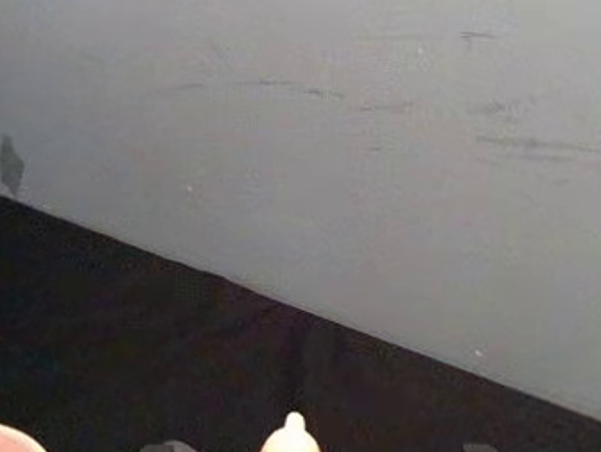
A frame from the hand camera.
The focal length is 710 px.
The distance from the camera to the surface at x=530, y=298 is 0.44 m.
The range from the camera to the surface at x=74, y=275 is 0.64 m.
Of the surface at x=83, y=307 and the surface at x=95, y=144, the more distant from the viewpoint is the surface at x=95, y=144.
The vector from the surface at x=20, y=174 to the surface at x=530, y=298 has a length of 0.63 m.
Along the camera's viewing axis, the surface at x=323, y=8 is 0.47 m out.
From the surface at x=83, y=307 to the surface at x=74, y=275 it is 0.07 m.
The depth of the surface at x=20, y=174 is 0.83 m.
As far as I can tell, the surface at x=327, y=418 is 0.44 m from the camera.
